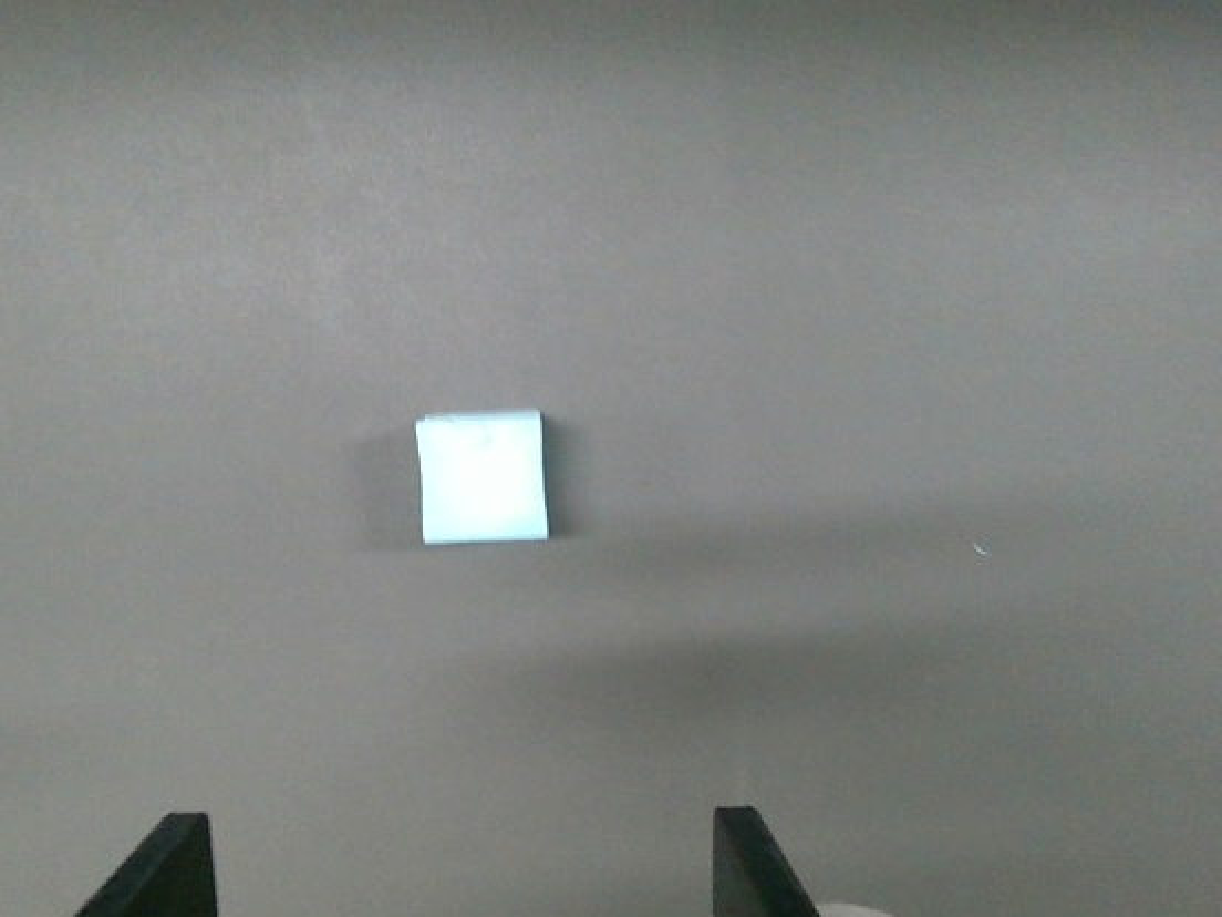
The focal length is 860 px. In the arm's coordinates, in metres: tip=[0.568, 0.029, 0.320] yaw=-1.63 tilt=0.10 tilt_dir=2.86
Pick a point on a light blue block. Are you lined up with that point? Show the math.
Light blue block: at (481, 459)
Spot straight below the gripper: (514, 549)
Offset right in the picture ≈ -0.014 m
Offset up in the picture ≈ 0.053 m
Picture right, in the arm's axes = (cos(yaw), sin(yaw)) = (cos(-1.63), sin(-1.63)) = (-0.059, -0.998)
Picture up, in the arm's axes = (-sin(yaw), cos(yaw)) = (0.998, -0.059)
Move = offset right × picture right + offset up × picture up = -0.014 × (-0.059, -0.998) + 0.053 × (0.998, -0.059) = (0.054, 0.011) m
New position = tip + move = (0.568, 0.029) + (0.054, 0.011) = (0.622, 0.040) m
Length of the move = √(0.054² + 0.011²) = 0.055 m
Lined up (within 0.02 m)? 0.055 ≥ 0.02, so no
